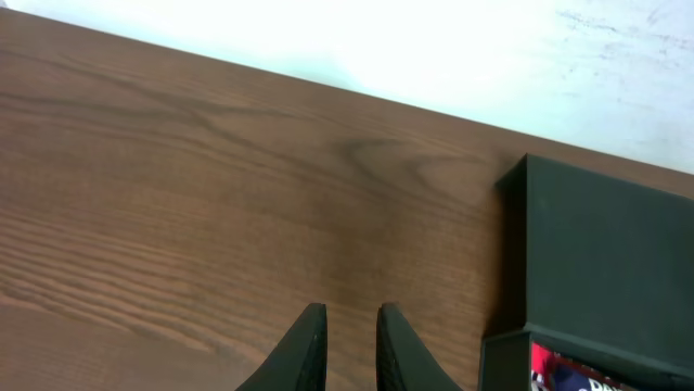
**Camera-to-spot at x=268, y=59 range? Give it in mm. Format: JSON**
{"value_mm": 502}

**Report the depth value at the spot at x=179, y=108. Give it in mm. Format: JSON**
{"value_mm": 443}

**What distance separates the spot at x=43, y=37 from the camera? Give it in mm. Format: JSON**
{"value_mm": 473}

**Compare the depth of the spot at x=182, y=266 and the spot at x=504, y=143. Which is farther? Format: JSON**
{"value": "spot at x=504, y=143"}

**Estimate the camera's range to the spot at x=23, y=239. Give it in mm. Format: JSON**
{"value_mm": 348}

